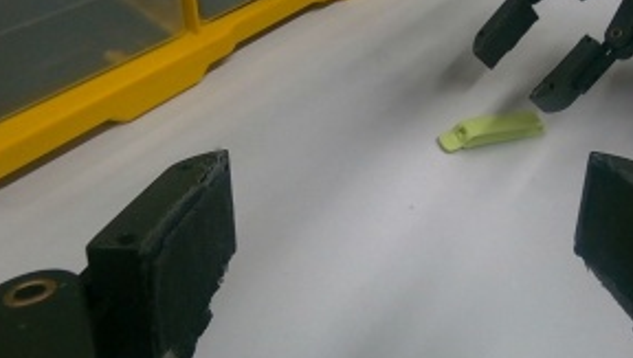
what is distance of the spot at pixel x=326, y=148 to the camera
Roughly 10 inches from the viewpoint.

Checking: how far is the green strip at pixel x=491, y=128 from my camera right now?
Roughly 10 inches from the viewpoint.

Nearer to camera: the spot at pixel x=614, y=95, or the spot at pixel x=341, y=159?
The spot at pixel x=341, y=159 is closer.

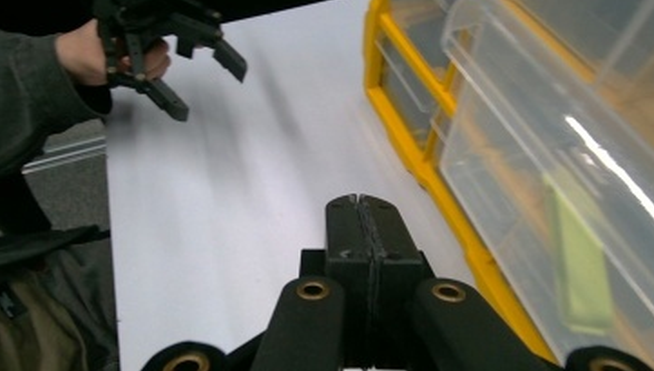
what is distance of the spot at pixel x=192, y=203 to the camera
Roughly 17 inches from the viewpoint.

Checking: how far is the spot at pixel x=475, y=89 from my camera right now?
Roughly 11 inches from the viewpoint.

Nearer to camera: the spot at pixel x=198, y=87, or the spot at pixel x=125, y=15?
The spot at pixel x=125, y=15 is closer.

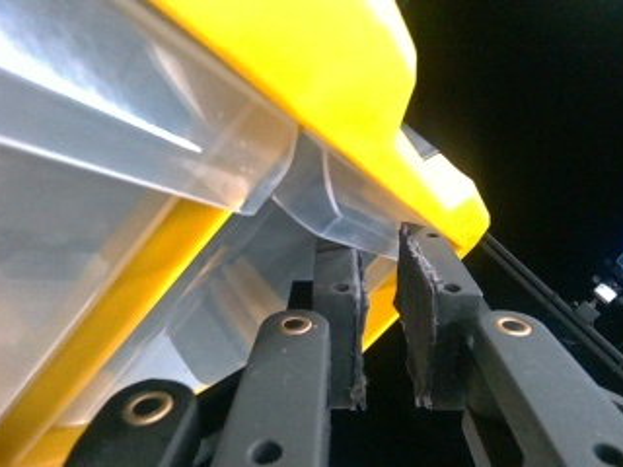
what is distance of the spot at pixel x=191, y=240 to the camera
Roughly 3 inches from the viewpoint.

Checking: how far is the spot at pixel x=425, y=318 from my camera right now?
Roughly 3 inches from the viewpoint.

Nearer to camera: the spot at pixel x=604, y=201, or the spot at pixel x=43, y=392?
The spot at pixel x=43, y=392 is closer.

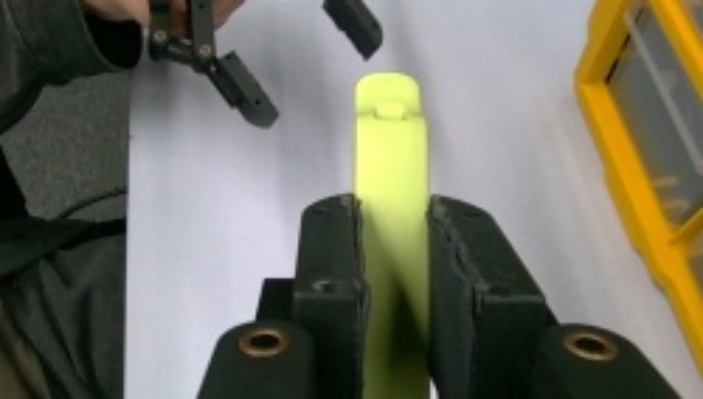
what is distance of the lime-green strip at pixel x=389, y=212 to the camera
Roughly 4 inches from the viewpoint.

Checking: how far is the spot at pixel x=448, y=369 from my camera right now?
Roughly 3 inches from the viewpoint.

